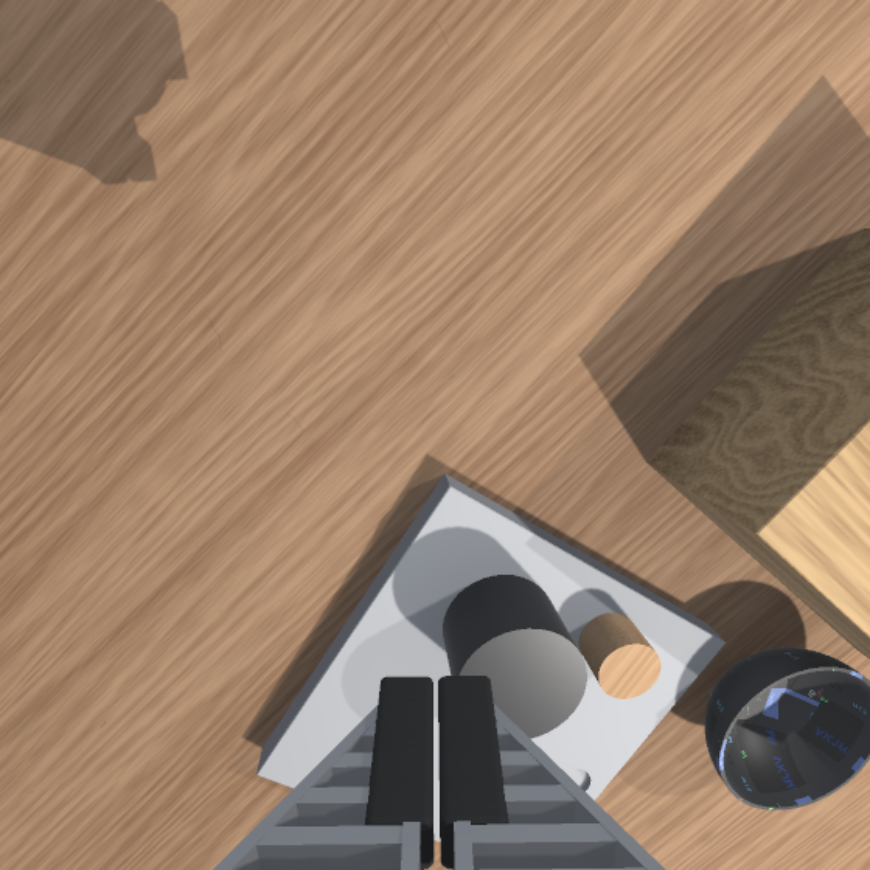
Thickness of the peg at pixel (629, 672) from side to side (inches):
1.1 inches
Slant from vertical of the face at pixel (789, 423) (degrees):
0 deg
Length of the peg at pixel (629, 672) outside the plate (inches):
0.9 inches
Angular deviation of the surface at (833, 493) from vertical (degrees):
90 deg
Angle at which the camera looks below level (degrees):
73 deg
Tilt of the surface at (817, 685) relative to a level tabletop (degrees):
46 deg
